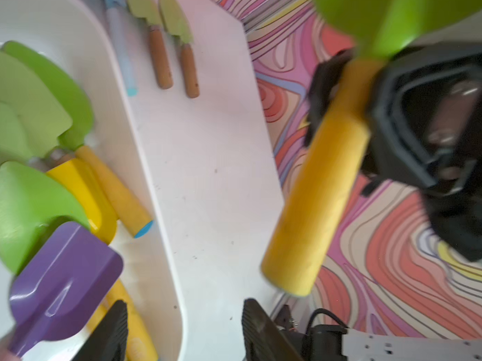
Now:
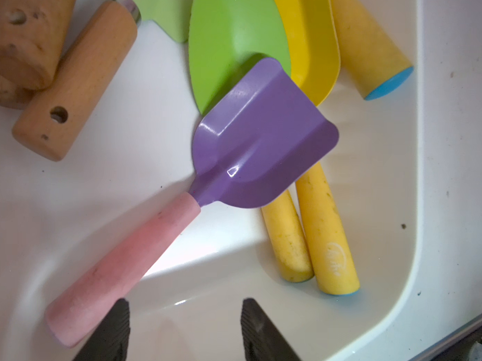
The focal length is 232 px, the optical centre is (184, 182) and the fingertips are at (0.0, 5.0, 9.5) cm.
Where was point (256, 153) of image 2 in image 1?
[70, 288]
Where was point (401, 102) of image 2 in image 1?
[156, 235]
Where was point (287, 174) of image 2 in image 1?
[93, 300]
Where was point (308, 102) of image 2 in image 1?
[102, 244]
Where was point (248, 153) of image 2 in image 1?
[63, 291]
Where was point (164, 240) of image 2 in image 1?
out of view
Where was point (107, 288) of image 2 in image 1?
out of view
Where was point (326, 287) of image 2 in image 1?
out of view
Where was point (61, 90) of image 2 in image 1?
out of view
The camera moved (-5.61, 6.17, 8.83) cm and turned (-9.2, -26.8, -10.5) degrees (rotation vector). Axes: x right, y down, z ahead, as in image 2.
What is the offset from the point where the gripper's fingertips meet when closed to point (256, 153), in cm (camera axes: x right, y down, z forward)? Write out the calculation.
Same point in image 1: (70, 288)
Lens distortion: small
With the camera's turn undone = (70, 288) rotated by (9.2, 26.8, 10.5) degrees = (177, 227)
Disparity in x = 177 - 256 = -79 px
Pixels from centre = 177 - 184 = -7 px
Depth = (focal length * move right - pixels from centre * move ahead) / disparity = (232 * (-5.61) - (-7) * 8.83) / (-79) = (-1301.52 - (-61.81)) / (-79) = -1239.71 / (-79) = 15.7 cm
Right of the camera = (x - centre x) * depth / focal length = (256 - 184) * 15.7 / 232 = 4.9 cm
Down from the camera = (y - centre y) * depth / focal length = (153 - 182) * 15.7 / 232 = -2.0 cm
Offset = (right, down, depth) - fingertips = (4.9, -2.0, 15.7) - (0.0, 5.0, 9.5) = (4.9, -7.0, 6.2) cm
Between the fingers? no
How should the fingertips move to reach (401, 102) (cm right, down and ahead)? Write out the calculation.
Same point in image 1: (156, 235)
Lens distortion: small
With the camera's turn undone = (156, 235) rotated by (9.2, 26.8, 10.5) degrees = (261, 202)
Disparity in x = 261 - 401 = -140 px
Pixels from centre = 261 - 184 = 77 px
Depth = (focal length * move right - pixels from centre * move ahead) / disparity = (232 * (-5.61) - 77 * 8.83) / (-140) = (-1301.52 - 679.91) / (-140) = -1981.43 / (-140) = 14.2 cm
Right of the camera ~ 13.4 cm
Down from the camera ~ -4.6 cm
Offset = (right, down, depth) - fingertips = (13.4, -4.6, 14.2) - (0.0, 5.0, 9.5) = (13.4, -9.6, 4.7) cm
Between the fingers? no
